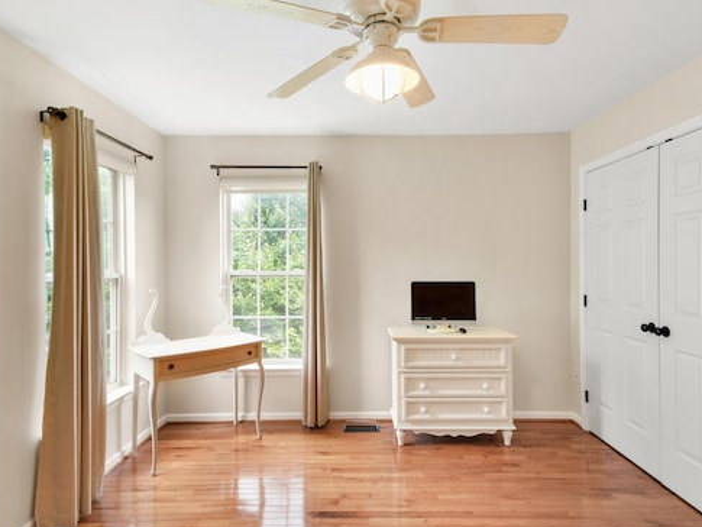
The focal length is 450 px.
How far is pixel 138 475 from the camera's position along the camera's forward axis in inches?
119

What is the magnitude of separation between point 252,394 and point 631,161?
139 inches

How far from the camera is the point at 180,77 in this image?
272 cm

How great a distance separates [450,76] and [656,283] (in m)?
1.84

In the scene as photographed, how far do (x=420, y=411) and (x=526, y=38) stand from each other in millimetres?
2744

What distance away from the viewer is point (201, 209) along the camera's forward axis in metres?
4.03

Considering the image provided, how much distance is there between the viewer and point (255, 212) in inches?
161

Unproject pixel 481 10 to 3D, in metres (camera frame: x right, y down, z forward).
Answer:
(0.58, -1.13, 1.96)

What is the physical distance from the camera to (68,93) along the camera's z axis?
2.65 m

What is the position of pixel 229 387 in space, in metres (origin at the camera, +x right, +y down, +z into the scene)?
(-1.08, 1.10, 4.05)

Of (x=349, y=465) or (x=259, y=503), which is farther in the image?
(x=349, y=465)

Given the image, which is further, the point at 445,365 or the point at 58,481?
the point at 445,365

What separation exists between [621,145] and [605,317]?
1.29m

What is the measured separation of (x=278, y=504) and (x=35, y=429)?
4.45 ft

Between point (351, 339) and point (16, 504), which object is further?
point (351, 339)

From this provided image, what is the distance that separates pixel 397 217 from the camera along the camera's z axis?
4011mm

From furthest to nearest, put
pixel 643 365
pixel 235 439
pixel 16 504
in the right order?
pixel 235 439 > pixel 643 365 > pixel 16 504

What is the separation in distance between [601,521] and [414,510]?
1.00m

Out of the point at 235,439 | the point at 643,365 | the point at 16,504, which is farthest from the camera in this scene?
the point at 235,439

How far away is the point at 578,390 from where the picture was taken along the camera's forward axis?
386 centimetres

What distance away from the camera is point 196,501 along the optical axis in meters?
2.69

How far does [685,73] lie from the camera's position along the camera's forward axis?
99.7 inches

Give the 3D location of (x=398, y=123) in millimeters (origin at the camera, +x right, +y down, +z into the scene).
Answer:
(395, -1149, 3647)
